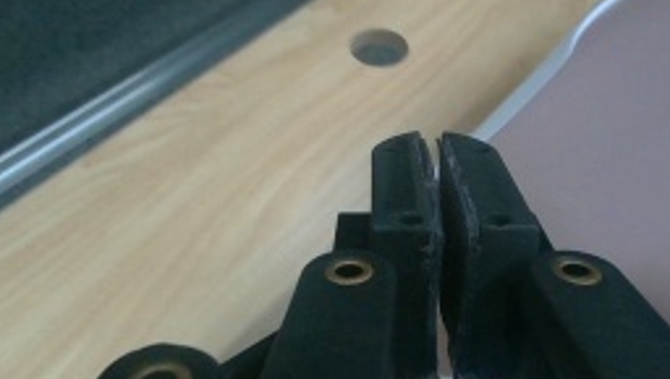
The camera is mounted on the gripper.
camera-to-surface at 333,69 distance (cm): 46.2
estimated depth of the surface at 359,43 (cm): 48.3
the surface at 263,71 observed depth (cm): 46.0
